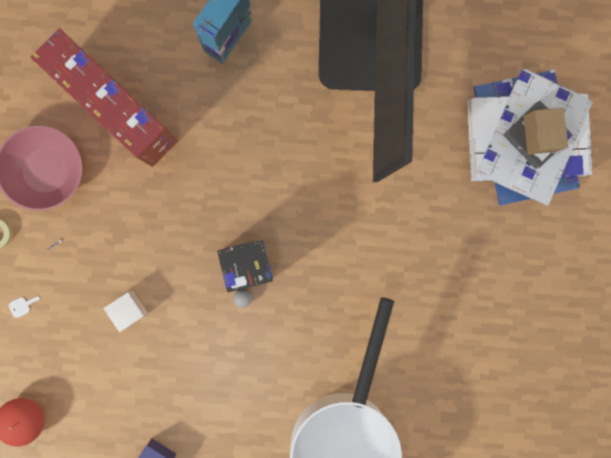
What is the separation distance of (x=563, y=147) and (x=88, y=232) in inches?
29.76

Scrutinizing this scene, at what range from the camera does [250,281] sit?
1.250 metres

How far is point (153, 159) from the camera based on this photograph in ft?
4.331

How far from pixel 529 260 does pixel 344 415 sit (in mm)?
400

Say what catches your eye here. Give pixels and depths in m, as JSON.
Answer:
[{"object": "box", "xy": [222, 26], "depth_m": 1.199}, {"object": "bowl", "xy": [38, 168], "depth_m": 1.355}, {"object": "key", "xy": [21, 306], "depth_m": 1.352}]

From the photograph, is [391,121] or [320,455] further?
[320,455]

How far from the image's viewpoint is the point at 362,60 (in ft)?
4.489

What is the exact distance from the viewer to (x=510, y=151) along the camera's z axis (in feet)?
4.378

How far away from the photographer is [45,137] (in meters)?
1.342

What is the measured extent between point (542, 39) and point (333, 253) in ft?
1.645

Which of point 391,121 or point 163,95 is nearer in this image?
point 391,121

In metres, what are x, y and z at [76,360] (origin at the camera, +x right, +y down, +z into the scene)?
(-0.365, 0.210, 1.357)

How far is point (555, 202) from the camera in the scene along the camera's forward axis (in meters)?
1.385

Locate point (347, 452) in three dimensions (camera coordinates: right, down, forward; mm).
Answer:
(68, 365, 1364)

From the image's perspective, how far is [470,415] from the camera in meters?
1.375

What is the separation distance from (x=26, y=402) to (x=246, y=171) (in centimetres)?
49.5

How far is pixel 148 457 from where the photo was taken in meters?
1.310

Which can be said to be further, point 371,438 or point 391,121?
point 371,438
